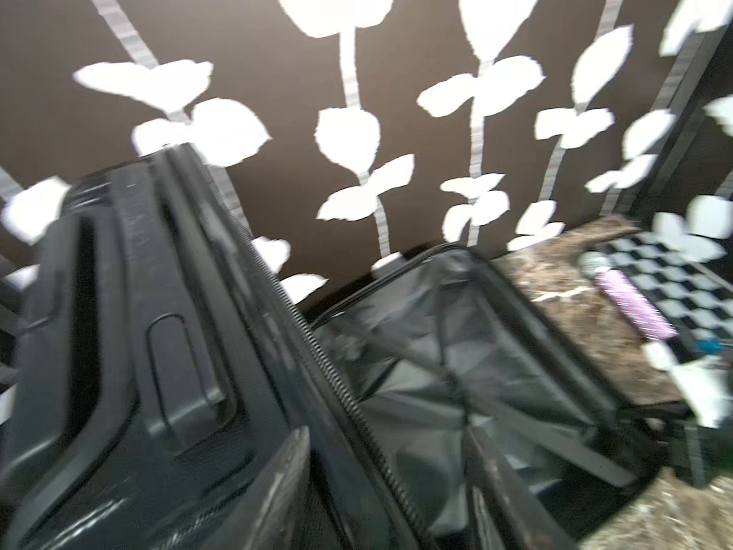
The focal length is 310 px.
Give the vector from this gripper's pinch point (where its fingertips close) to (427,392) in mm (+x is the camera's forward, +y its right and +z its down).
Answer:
(341, 82, 107)

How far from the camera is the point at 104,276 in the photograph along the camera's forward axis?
0.163 meters

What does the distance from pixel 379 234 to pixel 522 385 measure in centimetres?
31.0

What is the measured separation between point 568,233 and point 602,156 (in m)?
0.172

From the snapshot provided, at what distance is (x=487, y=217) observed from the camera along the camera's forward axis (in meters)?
0.598

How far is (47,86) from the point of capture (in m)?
0.293

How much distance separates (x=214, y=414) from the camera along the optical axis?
0.118 meters

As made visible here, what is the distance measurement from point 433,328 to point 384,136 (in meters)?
0.279

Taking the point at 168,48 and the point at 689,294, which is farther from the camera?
the point at 689,294

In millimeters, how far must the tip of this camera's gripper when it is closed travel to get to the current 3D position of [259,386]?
57

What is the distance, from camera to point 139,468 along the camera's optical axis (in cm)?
11.6

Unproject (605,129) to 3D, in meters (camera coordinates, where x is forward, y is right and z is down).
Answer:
(0.529, 0.436, -0.249)

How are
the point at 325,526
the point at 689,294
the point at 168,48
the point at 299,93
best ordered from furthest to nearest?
the point at 689,294 > the point at 299,93 > the point at 168,48 > the point at 325,526

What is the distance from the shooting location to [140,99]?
1.047 ft

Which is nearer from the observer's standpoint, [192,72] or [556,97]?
[192,72]

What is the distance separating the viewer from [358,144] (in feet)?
1.368

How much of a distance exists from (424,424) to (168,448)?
0.360 metres

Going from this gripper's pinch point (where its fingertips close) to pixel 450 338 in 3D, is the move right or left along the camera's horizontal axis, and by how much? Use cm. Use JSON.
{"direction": "right", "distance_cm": 12.5}

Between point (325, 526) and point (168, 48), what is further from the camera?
point (168, 48)

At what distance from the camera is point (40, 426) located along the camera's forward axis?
11.6 cm

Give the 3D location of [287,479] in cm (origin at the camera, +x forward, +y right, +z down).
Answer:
(7.6, -1.9, 4.6)

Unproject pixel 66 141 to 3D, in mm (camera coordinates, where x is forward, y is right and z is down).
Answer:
(324, -299, -126)

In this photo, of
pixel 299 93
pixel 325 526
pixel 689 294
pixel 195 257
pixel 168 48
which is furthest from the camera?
pixel 689 294

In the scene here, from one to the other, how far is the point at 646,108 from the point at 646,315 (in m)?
0.349

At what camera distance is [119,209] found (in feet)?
0.629

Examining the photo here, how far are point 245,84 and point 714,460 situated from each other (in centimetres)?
60.4

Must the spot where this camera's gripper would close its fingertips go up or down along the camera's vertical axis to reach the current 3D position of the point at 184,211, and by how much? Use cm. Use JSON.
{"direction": "up", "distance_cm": 8.3}
